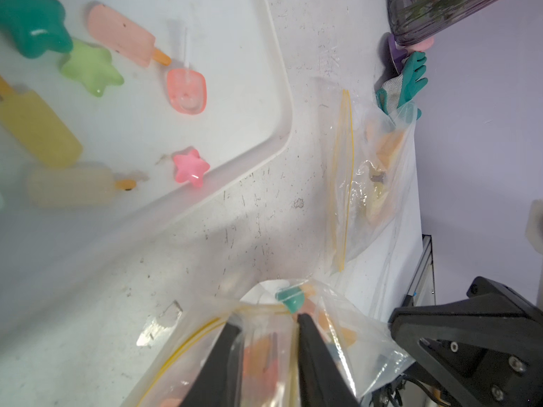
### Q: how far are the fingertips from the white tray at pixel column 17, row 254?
10.1 cm

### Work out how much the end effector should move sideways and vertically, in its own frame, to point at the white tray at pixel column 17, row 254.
left: 9.7 cm; up: 2.8 cm

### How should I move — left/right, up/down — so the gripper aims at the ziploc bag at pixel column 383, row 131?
right: 16.9 cm; up: 0.2 cm

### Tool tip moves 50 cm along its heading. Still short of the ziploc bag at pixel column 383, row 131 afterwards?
no

